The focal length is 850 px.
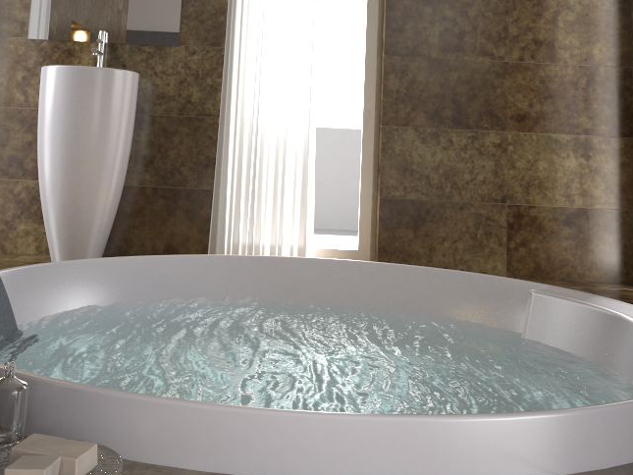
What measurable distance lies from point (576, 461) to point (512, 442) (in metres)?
0.12

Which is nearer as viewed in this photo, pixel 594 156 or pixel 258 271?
pixel 258 271

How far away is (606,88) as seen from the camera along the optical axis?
4.31 metres

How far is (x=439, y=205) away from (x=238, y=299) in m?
1.73

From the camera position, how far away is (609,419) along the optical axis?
4.53 feet

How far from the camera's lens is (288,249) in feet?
14.1

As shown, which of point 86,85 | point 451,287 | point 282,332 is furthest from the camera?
point 86,85

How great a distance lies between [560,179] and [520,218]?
0.93ft

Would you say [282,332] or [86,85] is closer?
[282,332]

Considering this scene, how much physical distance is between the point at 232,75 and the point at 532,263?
1753 millimetres

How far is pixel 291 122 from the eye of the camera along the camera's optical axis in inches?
167

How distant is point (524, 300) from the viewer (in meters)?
2.65

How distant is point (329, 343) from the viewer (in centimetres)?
232

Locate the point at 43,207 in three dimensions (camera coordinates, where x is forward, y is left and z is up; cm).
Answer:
(395, 125, 14)

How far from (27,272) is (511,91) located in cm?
271

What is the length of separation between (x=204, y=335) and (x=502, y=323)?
91cm

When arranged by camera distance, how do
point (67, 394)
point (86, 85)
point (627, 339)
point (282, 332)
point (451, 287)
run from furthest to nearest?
1. point (86, 85)
2. point (451, 287)
3. point (282, 332)
4. point (627, 339)
5. point (67, 394)

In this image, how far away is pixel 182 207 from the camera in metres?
4.29

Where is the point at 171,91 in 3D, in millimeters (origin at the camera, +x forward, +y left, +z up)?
(4229, 733, 720)

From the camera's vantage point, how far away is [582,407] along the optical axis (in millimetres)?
1361

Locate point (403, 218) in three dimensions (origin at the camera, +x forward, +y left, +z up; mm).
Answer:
(4332, -433, 100)

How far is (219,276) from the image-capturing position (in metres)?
2.88

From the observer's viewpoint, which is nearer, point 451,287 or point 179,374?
point 179,374
